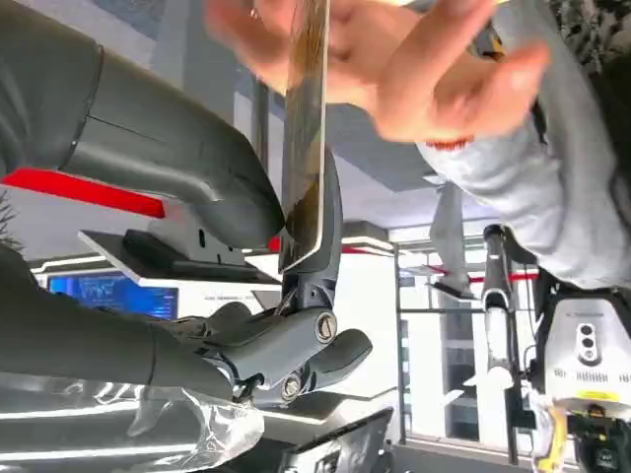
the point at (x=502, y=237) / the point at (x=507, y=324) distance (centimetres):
34.8
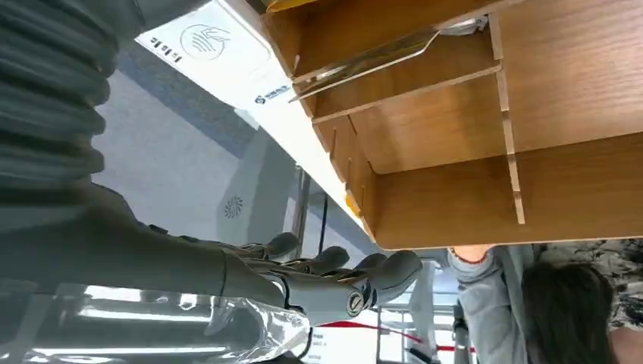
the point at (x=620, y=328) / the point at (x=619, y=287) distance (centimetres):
7.5
